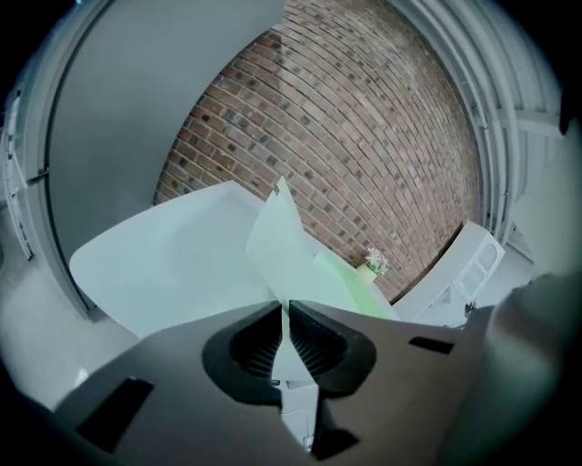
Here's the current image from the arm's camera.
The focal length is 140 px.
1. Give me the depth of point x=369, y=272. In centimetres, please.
roughly 71.7 centimetres
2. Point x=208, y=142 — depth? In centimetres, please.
roughly 48.7 centimetres
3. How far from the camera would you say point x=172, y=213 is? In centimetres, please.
roughly 18.8 centimetres
